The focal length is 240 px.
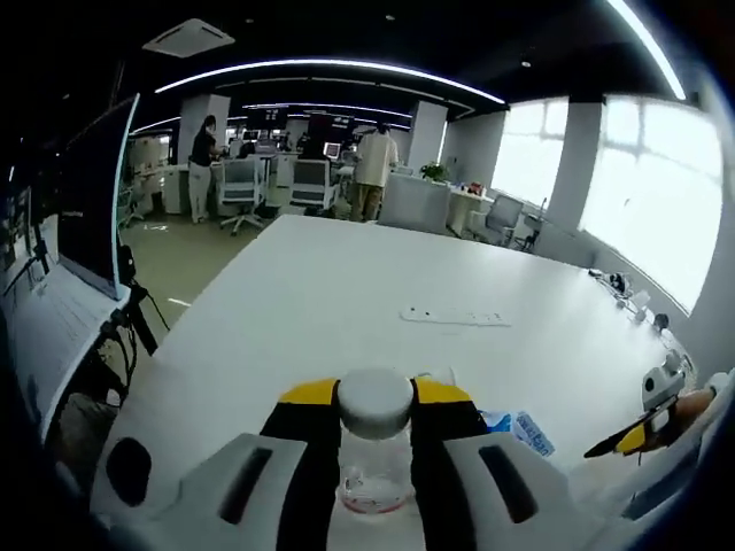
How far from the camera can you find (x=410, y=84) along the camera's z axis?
3932 millimetres

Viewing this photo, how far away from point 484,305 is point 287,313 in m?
0.48

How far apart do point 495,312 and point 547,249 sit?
4.144ft

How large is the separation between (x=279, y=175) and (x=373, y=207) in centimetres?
313.5

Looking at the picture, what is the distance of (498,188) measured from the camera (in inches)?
149.98

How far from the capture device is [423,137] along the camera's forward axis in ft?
16.17

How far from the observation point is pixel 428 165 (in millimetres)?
3439

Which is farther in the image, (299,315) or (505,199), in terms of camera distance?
(505,199)

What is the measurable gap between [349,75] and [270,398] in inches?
218.32

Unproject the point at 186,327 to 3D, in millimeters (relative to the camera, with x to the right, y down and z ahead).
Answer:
(-352, 102, 342)

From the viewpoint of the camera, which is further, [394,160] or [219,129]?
[219,129]

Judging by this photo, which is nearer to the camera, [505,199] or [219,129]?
[505,199]

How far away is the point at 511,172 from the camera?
341.6cm

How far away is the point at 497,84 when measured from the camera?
2.86 metres

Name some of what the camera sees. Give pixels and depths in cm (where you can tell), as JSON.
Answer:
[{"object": "clear plastic bottle", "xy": [374, 458]}, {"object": "long white power strip", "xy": [450, 316], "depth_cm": 52.7}, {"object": "desk", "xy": [310, 287], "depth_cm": 53.8}]

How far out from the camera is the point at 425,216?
1614 mm

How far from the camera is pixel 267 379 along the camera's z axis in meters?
0.31

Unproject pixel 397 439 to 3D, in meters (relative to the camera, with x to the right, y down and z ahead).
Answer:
(0.029, 0.216, 0.262)
